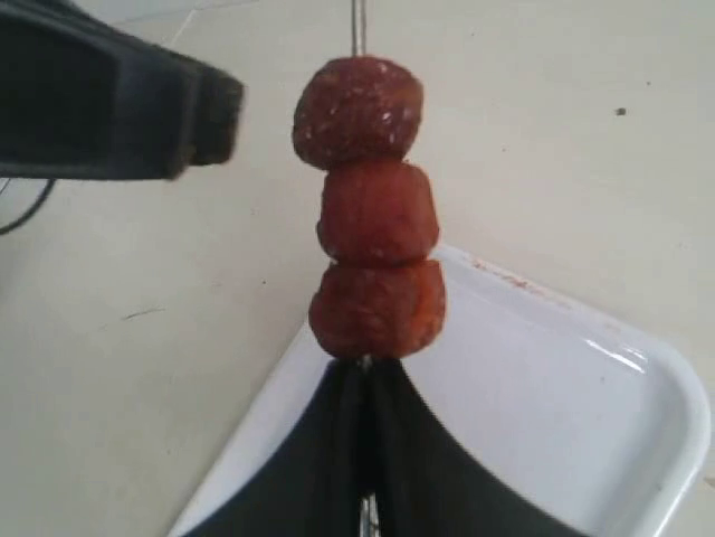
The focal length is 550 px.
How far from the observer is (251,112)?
1.663 feet

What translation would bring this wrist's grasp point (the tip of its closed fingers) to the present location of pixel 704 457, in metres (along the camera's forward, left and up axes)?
(0.054, -0.108, -0.032)

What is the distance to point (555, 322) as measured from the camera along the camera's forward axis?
0.23 m

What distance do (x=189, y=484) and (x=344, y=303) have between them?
0.27 meters

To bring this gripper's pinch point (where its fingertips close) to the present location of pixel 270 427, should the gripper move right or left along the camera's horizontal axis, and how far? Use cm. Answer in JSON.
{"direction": "left", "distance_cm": 4.8}

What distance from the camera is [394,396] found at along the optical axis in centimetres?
9.7

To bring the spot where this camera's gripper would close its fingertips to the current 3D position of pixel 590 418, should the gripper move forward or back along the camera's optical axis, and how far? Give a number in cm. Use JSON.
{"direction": "forward", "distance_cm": 8.4}

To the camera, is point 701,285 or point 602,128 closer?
point 701,285

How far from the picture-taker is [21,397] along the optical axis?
536 mm

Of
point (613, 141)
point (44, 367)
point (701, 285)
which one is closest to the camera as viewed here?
point (701, 285)

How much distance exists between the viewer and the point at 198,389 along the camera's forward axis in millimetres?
367

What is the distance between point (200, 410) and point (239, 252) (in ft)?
0.38

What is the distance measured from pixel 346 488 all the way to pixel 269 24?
56.9 cm

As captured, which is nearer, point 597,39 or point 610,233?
point 610,233

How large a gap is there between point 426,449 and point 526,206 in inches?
8.14

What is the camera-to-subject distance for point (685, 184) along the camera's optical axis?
0.736 feet

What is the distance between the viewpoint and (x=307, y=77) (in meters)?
0.47

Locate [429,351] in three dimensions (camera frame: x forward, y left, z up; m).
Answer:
(0.263, -0.036, -0.050)

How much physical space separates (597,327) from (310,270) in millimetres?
184

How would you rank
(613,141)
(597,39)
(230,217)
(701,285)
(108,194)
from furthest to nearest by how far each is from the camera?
(108,194)
(230,217)
(597,39)
(613,141)
(701,285)

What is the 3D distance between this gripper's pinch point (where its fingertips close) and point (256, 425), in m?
0.20

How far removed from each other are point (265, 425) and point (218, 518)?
0.25 meters

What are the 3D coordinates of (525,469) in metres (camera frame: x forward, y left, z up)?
(0.210, -0.065, -0.085)

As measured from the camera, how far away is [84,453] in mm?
419

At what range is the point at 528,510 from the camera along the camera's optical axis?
6.5 centimetres

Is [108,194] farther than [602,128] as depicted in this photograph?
Yes

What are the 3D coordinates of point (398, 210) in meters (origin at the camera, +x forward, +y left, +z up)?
(0.106, -0.008, 0.007)
